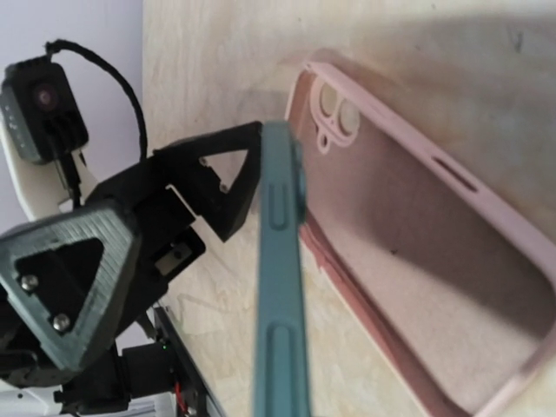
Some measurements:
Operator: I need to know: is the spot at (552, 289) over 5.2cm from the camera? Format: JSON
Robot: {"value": true}
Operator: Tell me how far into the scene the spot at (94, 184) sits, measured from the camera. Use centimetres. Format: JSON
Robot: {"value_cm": 24.7}
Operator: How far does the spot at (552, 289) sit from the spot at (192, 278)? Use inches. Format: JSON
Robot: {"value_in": 14.3}
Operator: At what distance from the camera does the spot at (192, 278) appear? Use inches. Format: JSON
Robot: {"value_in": 17.1}
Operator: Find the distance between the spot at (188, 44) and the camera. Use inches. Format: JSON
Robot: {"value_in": 15.0}
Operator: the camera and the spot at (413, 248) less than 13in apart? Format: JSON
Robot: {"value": true}
